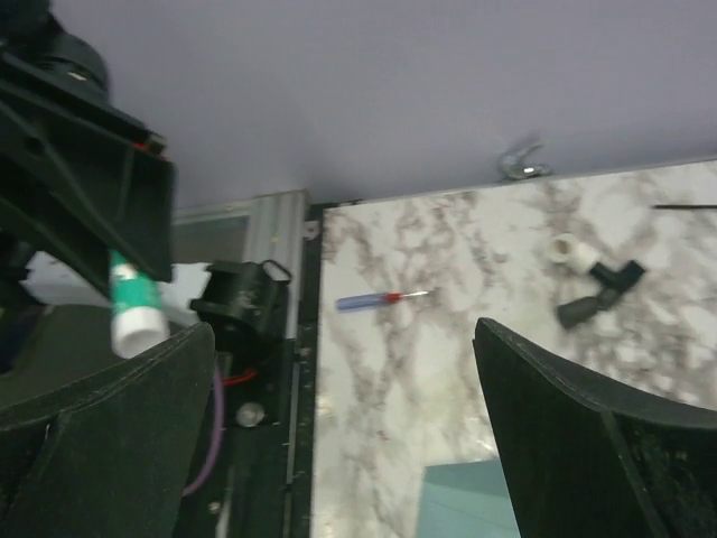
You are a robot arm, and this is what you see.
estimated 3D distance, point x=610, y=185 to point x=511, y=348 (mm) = 640
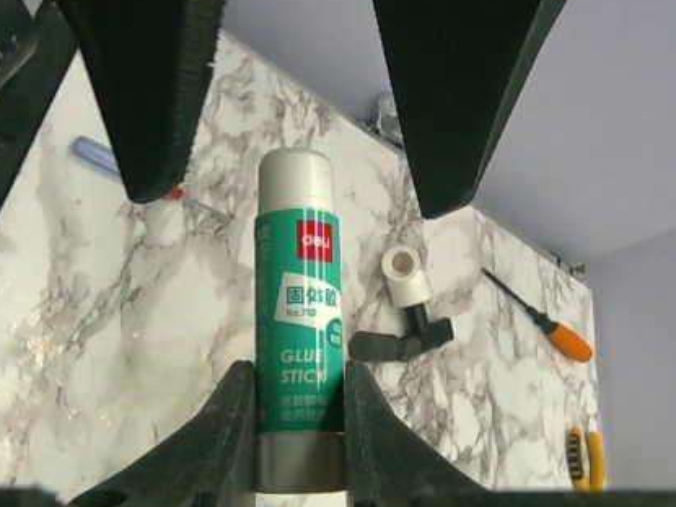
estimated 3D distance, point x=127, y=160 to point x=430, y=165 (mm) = 75
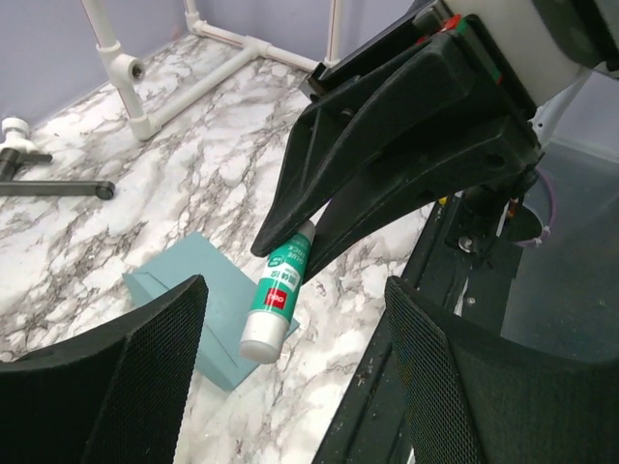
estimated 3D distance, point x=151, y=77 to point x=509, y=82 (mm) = 835
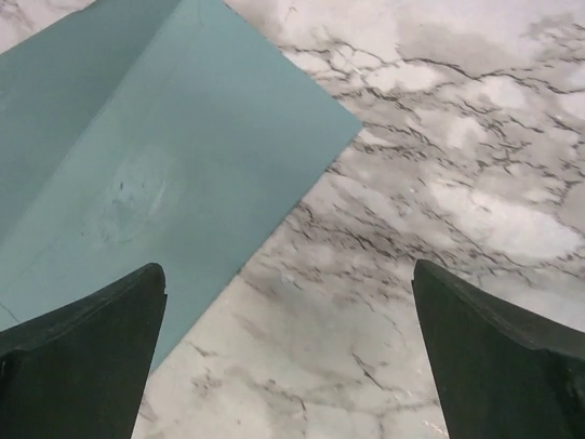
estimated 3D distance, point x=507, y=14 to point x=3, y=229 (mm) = 287
